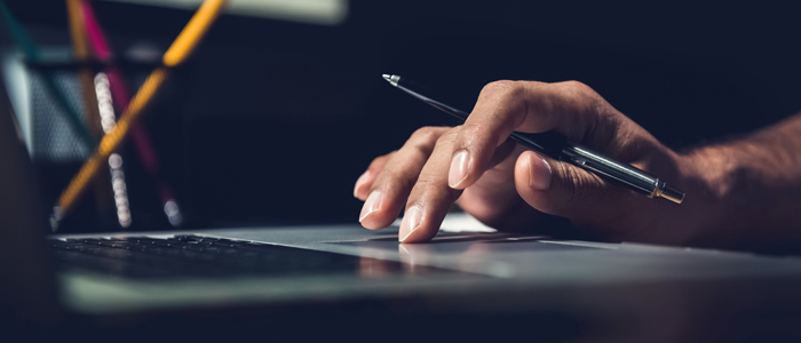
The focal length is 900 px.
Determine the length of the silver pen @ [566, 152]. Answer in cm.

13.3

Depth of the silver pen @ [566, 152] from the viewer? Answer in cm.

37.6

